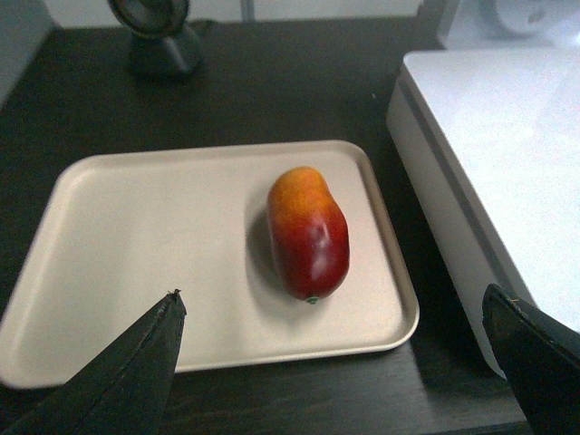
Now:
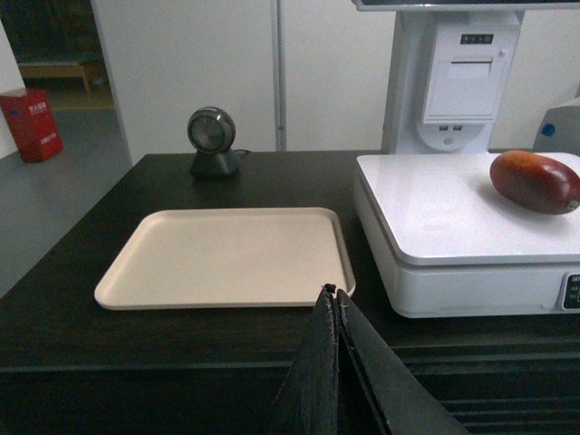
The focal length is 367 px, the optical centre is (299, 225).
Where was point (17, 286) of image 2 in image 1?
out of view
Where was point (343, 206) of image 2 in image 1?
[368, 130]
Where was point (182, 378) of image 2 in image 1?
out of view
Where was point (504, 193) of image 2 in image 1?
out of view
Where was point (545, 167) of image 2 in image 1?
out of view
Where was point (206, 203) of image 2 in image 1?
[159, 131]
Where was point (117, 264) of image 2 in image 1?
[27, 278]
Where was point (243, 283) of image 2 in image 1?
[239, 305]
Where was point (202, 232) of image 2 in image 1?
[160, 194]
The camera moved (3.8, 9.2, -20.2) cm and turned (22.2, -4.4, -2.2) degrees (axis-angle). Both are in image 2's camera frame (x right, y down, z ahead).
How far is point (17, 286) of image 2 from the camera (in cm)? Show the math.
In image 1: out of view, so can't triangulate
Depth ≈ 44.1 cm
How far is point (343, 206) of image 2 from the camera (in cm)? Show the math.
In image 1: (368, 130)
Lens distortion: small
With the camera's turn undone = (368, 130) rotated by (-22.2, 4.4, 2.2) degrees = (397, 277)
Shift in y = 277 - 206 = 71 px
Pixels from centre = 277 - 225 = 52 px
Depth = (focal length * move down - pixels from centre * move ahead) / shift = (367 * 9.2 - 52 * (-20.2)) / 71 = (3376.4 - (-1050.4)) / 71 = 4426.8 / 71 = 62.3 cm
